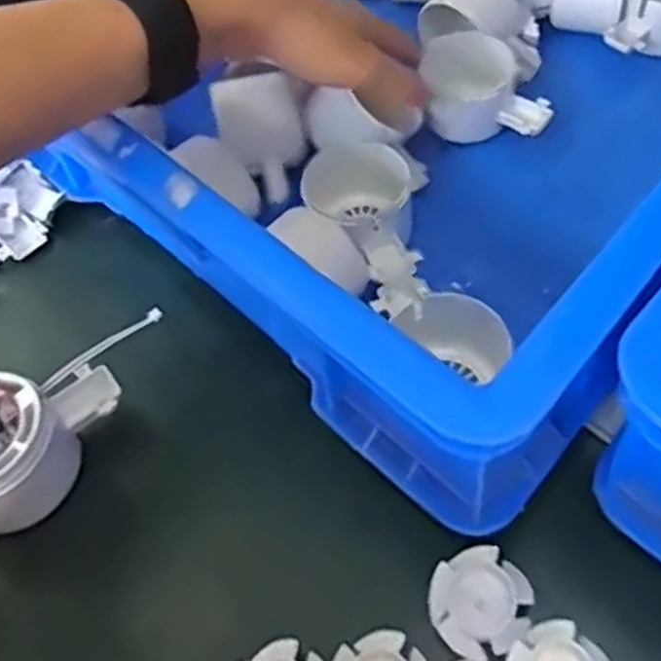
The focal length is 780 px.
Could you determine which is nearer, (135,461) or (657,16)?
(135,461)

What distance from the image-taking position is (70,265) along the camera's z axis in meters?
0.48

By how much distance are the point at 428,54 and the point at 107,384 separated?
26.9cm

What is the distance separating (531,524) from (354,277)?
14.2 cm

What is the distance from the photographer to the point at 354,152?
420 millimetres

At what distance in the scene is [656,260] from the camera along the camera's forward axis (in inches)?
11.14

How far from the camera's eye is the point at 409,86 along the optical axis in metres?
0.39

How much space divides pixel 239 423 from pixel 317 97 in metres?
0.19

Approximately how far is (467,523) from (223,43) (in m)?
0.23

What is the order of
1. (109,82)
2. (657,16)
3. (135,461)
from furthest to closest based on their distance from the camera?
1. (657,16)
2. (135,461)
3. (109,82)

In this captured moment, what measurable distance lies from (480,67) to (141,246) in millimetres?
231

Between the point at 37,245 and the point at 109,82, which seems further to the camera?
the point at 37,245

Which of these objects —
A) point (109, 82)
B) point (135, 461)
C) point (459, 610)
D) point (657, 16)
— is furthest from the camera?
point (657, 16)

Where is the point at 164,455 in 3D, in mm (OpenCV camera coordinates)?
(-80, 58, 411)

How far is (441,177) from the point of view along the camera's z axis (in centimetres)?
45.6

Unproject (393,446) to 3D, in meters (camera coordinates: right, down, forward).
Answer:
(0.030, 0.050, 0.365)

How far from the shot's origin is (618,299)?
0.28 metres

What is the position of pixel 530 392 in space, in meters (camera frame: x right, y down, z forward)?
(0.066, 0.020, 0.260)

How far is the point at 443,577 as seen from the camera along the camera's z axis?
349 millimetres

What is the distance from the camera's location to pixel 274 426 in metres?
0.41

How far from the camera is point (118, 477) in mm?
409

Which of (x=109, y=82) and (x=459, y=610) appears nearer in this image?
(x=109, y=82)

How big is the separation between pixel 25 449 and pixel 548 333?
229 millimetres
